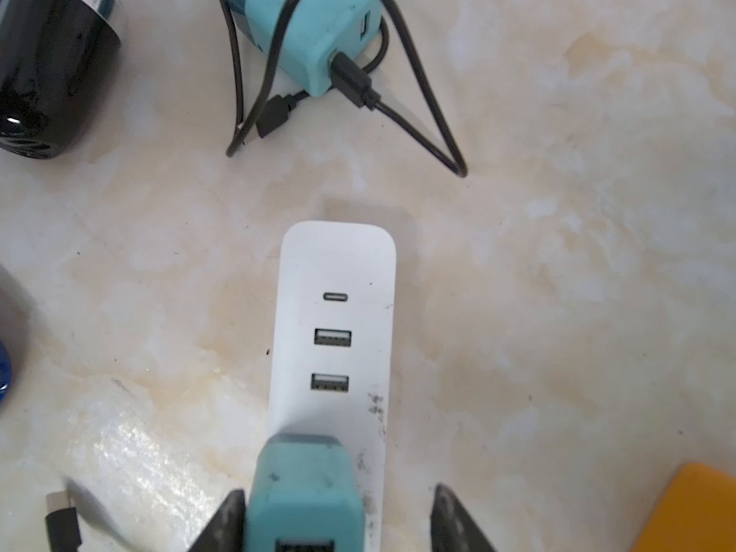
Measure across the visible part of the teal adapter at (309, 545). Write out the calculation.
Actual span ≈ 2.4 cm
Edges: (243, 542), (363, 548)
Span in pixels = √((363 − 243)² + (548 − 542)²) = 120 px
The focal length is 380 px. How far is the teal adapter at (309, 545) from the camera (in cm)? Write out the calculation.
Depth = focal length × actual span / span in pixels = 380 × 2.4 / 120 = 7.6 cm
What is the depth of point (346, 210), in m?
0.16
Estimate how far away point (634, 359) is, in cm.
15.4
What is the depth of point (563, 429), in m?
0.15
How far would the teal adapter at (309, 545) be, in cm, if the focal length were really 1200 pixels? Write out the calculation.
Depth = focal length × actual span / span in pixels = 1200 × 2.4 / 120 = 24.0 cm
